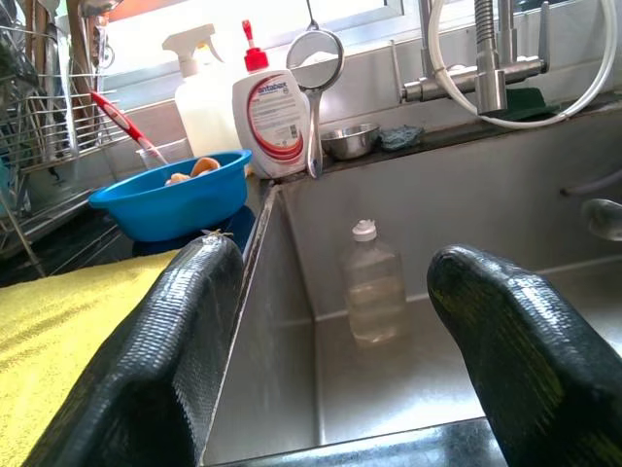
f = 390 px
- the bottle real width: 7.7 cm
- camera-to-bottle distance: 49.5 cm
